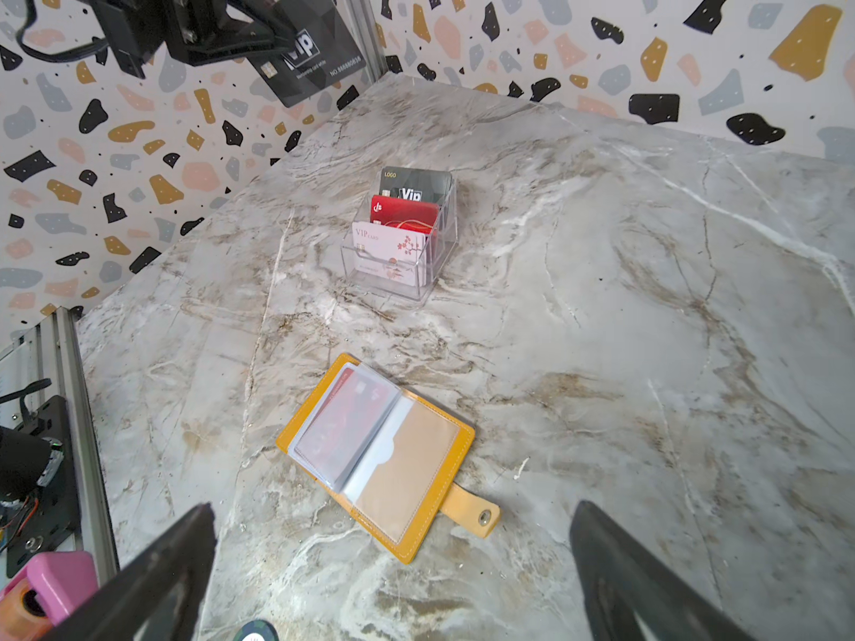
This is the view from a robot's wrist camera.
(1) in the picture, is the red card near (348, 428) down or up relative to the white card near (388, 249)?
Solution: Down.
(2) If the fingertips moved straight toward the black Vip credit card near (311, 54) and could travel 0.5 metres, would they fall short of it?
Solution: No.
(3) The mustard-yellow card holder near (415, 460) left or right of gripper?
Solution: Right.
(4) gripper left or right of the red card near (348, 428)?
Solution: Right.
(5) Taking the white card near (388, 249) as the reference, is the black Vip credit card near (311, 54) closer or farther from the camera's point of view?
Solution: Closer.
